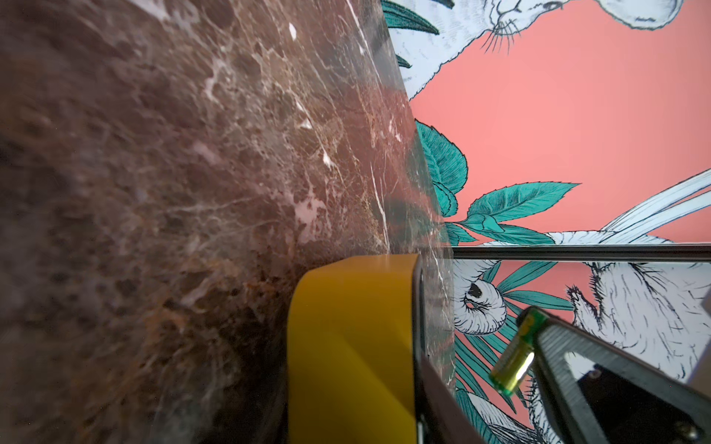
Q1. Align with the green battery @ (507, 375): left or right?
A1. right

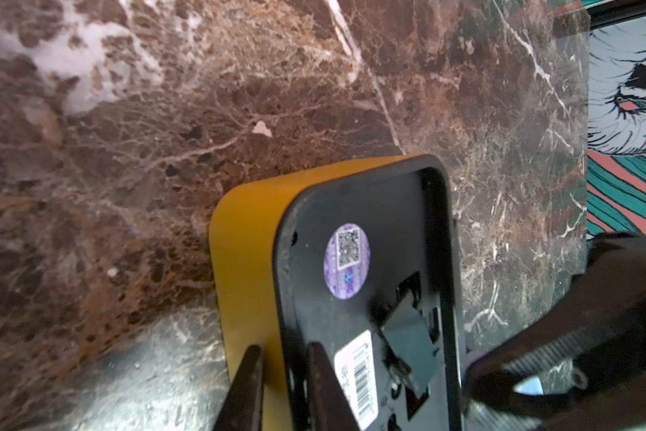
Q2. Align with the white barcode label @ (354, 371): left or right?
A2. right

